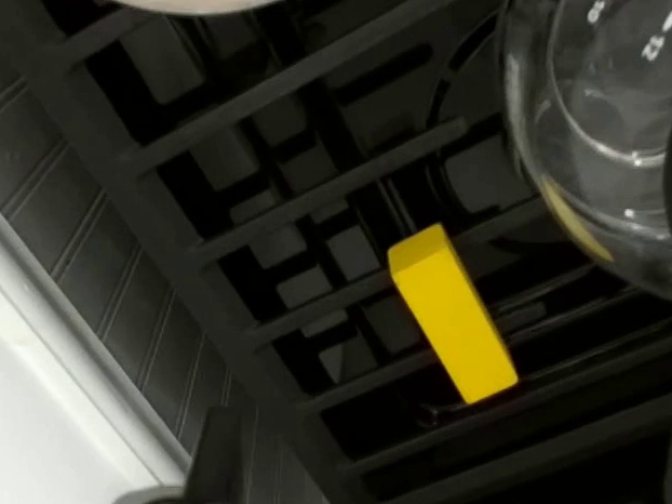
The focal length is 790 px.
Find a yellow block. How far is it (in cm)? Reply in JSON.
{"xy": [427, 270], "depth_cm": 33.8}
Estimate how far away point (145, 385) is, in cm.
50.0
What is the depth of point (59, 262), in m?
0.46
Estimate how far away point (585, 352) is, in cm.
42.6
